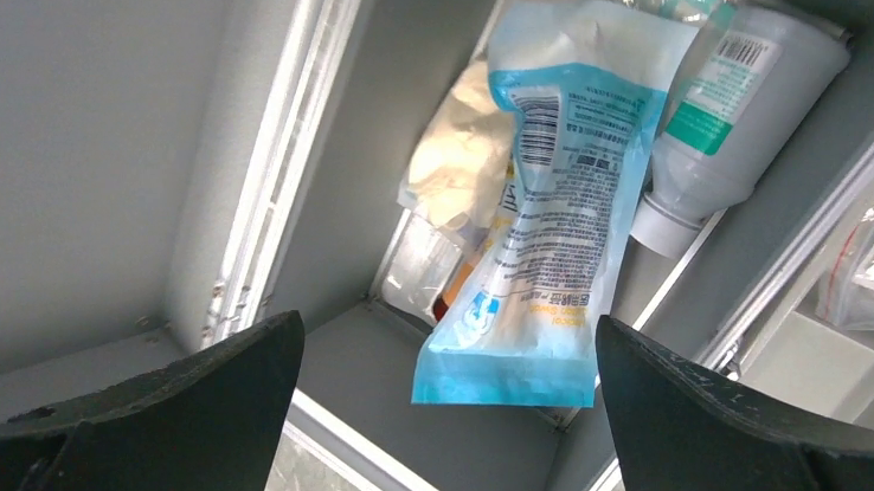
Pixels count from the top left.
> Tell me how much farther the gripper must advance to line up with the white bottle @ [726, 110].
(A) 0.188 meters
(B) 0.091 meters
B
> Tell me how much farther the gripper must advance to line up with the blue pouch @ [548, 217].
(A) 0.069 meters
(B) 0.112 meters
A
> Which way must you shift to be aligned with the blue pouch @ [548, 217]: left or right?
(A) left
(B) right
B
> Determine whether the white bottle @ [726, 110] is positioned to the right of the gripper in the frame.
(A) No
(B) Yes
B
